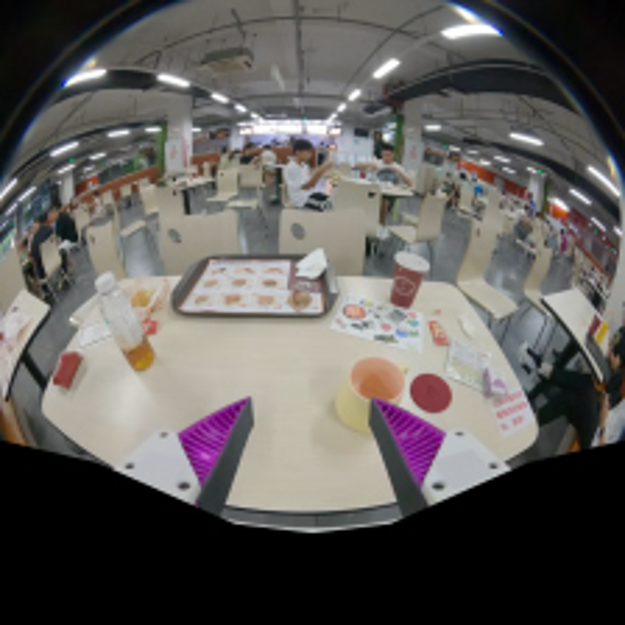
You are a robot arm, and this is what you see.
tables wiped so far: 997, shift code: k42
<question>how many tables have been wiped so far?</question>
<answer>997 tables</answer>
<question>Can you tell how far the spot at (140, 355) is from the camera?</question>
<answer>Around 380 mm</answer>
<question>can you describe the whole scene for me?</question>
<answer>a pale table in a busy dining hall holds a dark tray, a bottle with some amber liquid, a couple of cups and scattered papers. two purple-padded gripper fingers reach in from the bottom edge. behind it are lots of cream chairs, with people sitting around under bright ceiling lights.</answer>
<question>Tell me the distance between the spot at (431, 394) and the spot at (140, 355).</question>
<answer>Around 557 mm</answer>
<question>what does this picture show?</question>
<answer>it's a wide fisheye view of a gripper over a cluttered table in a large food court or canteen.</answer>
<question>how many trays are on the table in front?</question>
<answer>there's one tray on the table.</answer>
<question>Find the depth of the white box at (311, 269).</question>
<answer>Around 689 mm</answer>
